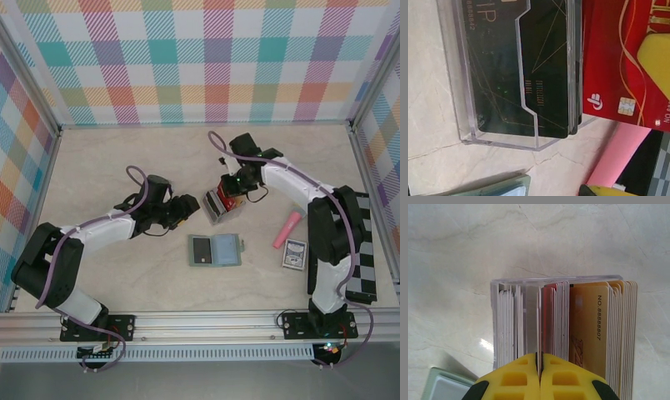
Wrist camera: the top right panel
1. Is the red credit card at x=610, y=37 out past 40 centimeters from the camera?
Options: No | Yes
No
